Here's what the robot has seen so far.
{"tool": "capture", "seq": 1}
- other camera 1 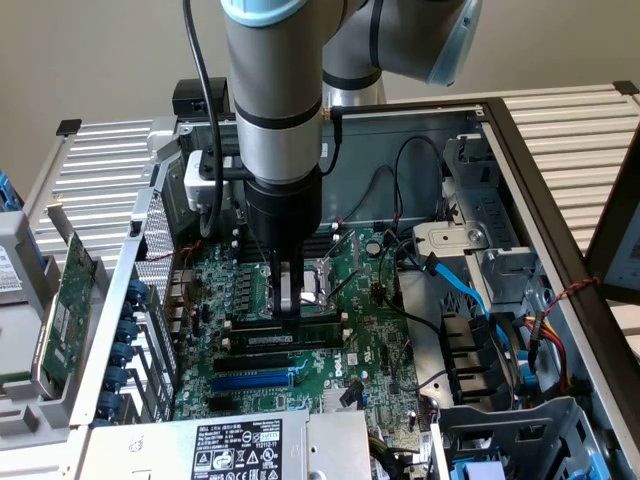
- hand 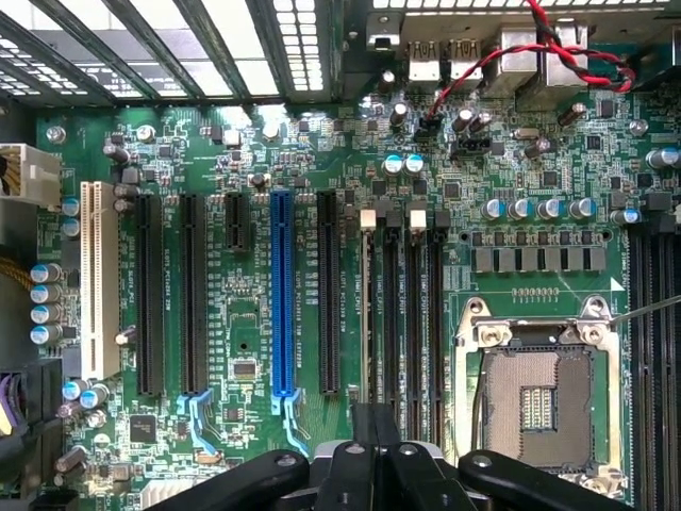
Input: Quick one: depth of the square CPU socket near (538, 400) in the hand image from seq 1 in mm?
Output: 192 millimetres
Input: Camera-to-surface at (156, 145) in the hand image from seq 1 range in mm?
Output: 194 millimetres
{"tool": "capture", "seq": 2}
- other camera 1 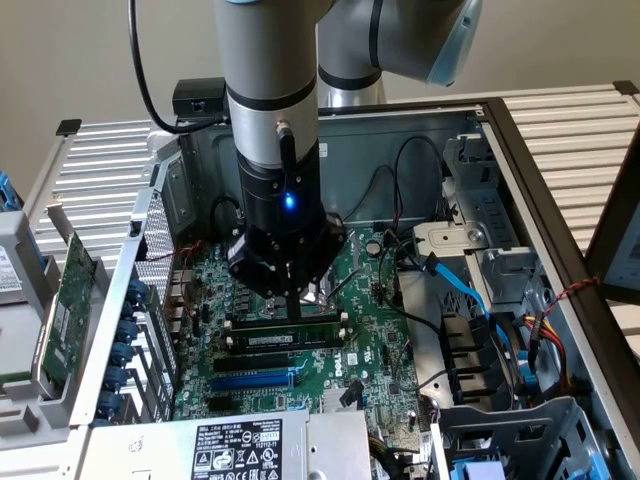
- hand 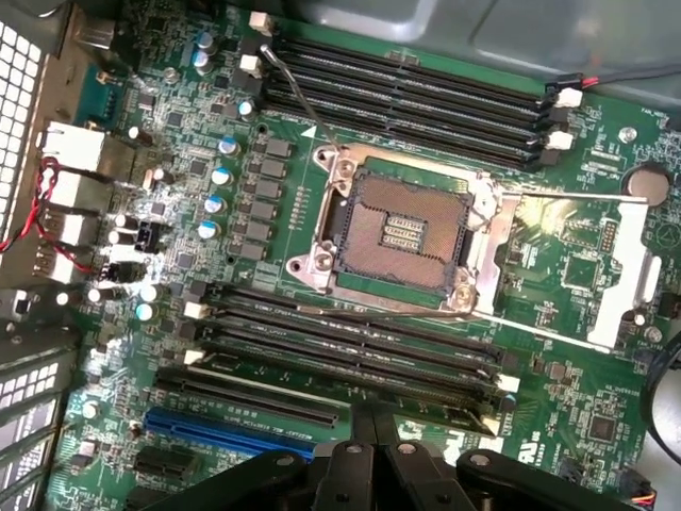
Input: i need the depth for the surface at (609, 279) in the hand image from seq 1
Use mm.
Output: 193 millimetres
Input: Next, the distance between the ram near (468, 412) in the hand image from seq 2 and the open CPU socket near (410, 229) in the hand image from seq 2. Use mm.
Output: 92 millimetres
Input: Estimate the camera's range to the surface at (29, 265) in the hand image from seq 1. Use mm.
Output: 190 millimetres
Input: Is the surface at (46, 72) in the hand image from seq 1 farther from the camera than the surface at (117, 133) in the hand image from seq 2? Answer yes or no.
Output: no
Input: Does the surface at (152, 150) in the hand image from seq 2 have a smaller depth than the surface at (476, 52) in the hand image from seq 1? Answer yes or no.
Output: no
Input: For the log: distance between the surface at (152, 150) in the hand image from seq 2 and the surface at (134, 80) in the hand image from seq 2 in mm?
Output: 36 millimetres
